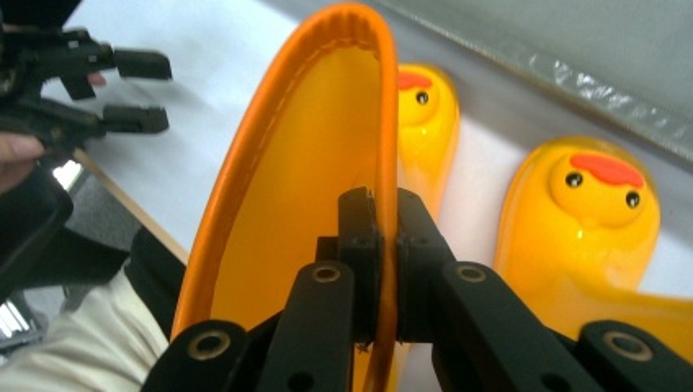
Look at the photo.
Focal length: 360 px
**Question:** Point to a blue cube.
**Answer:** I don't see the blue cube anywhere in the frame.

